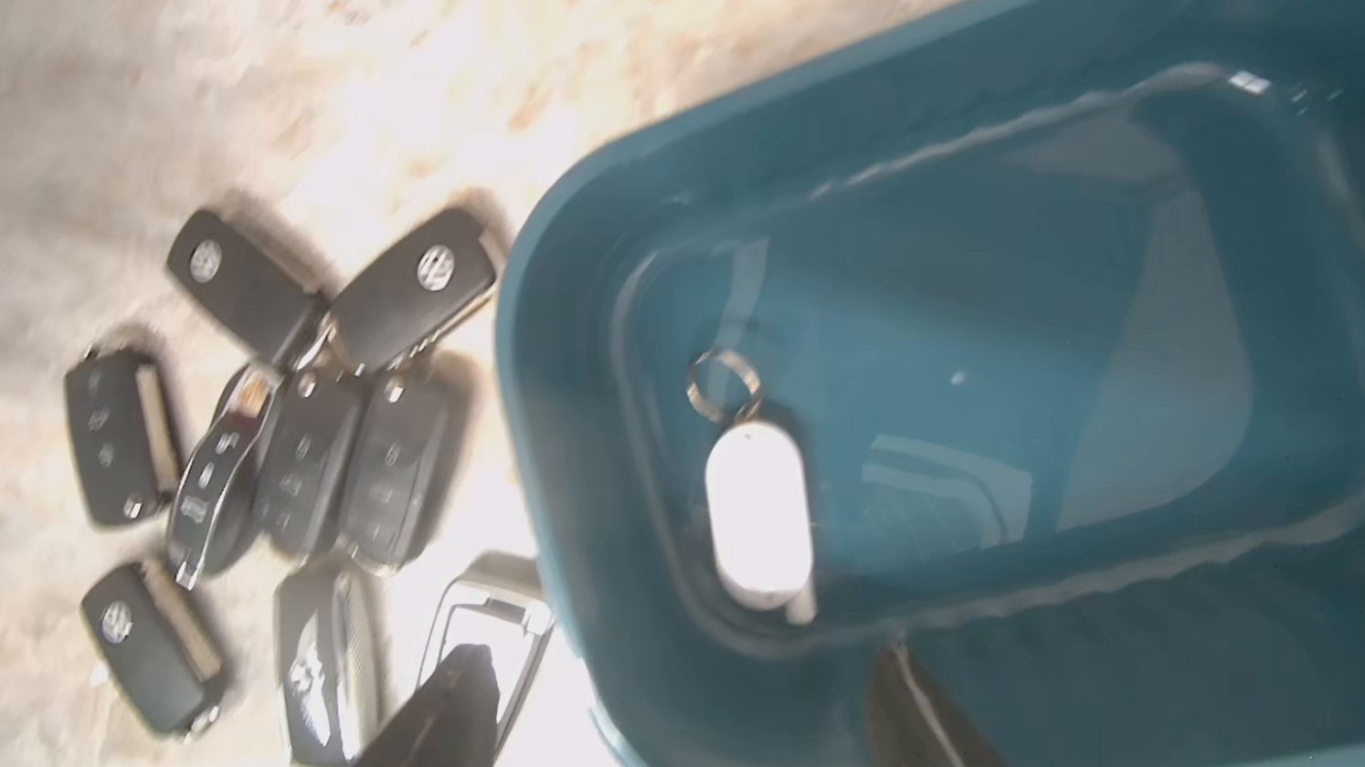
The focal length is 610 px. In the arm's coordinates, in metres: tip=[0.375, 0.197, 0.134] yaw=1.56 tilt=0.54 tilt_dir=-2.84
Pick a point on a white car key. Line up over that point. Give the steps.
White car key: pixel (756, 496)
Going straight down, the gripper lands at: (741, 496)
Error right in the picture ≈ 0.005 m
Error up in the picture ≈ 0.000 m
Picture right, in the arm's axes = (cos(yaw), sin(yaw)) = (cos(1.56), sin(1.56)) = (0.011, 1.000)
Picture up, in the arm's axes = (-sin(yaw), cos(yaw)) = (-1.000, 0.011)
Move = error right * picture right + error up * picture up = 0.005 * (0.011, 1.000) + 0.000 * (-1.000, 0.011) = (0.000, 0.005) m
New position = tip + move = (0.375, 0.197) + (0.000, 0.005) = (0.375, 0.202) m
Distance to move = sqrt(0.000^2 + 0.005^2) = 0.005 m
Already lined up (within 0.02 m)? 0.005 < 0.02, so yes
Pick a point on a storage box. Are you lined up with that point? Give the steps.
Storage box: pixel (1011, 88)
Going straight down, the gripper lands at: (741, 496)
Error right in the picture ≈ 0.081 m
Error up in the picture ≈ 0.117 m
Picture right, in the arm's axes = (cos(yaw), sin(yaw)) = (cos(1.56), sin(1.56)) = (0.011, 1.000)
Picture up, in the arm's axes = (-sin(yaw), cos(yaw)) = (-1.000, 0.011)
Move = error right * picture right + error up * picture up = 0.081 * (0.011, 1.000) + 0.117 * (-1.000, 0.011) = (-0.116, 0.082) m
New position = tip + move = (0.375, 0.197) + (-0.116, 0.082) = (0.259, 0.279) m
Distance to move = sqrt((-0.116)^2 + 0.082^2) = 0.142 m
Lined up (within 0.02 m)? 0.142 >= 0.02, so no
